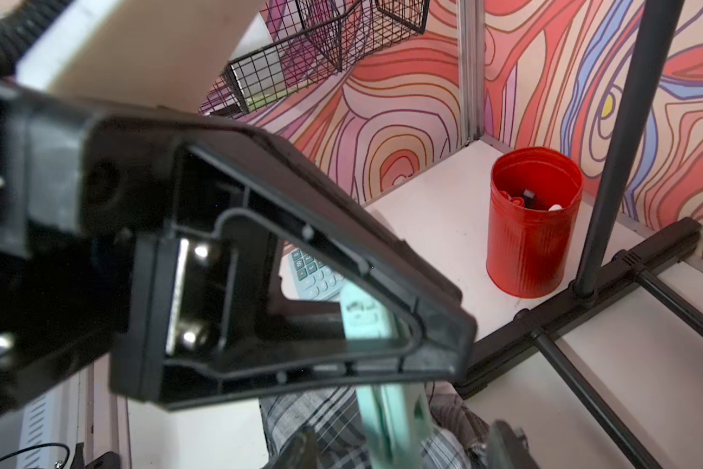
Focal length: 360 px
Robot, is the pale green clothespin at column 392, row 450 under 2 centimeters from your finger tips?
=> Yes
